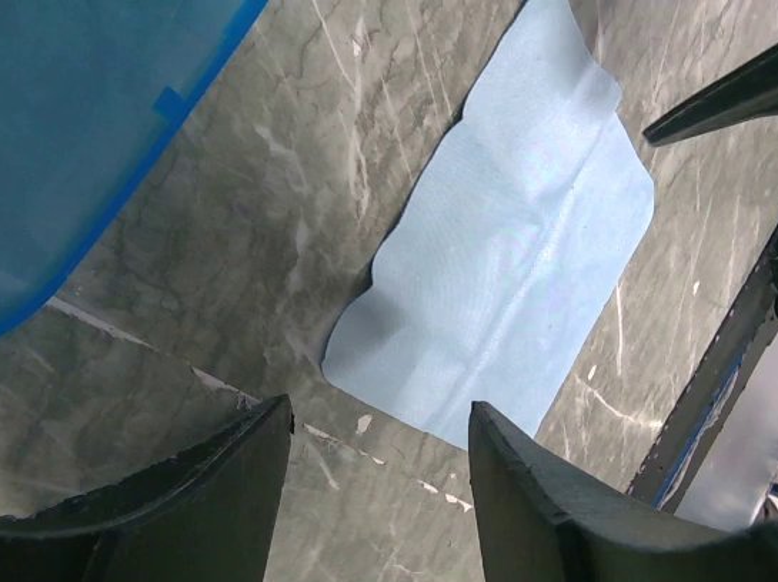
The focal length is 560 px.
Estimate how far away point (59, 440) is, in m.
0.117
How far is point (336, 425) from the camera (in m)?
0.169
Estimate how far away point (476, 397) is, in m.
0.212
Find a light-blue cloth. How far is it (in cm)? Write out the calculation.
Position in the image: (496, 271)
Opposite edges: (409, 424), (608, 76)
Span in pixels = sqrt((608 - 409)**2 + (424 - 76)**2) = 401 px
True span ~ 14.3 cm
Depth = focal length * true span / span in pixels = 560 * 14.3 / 401 = 20.0 cm
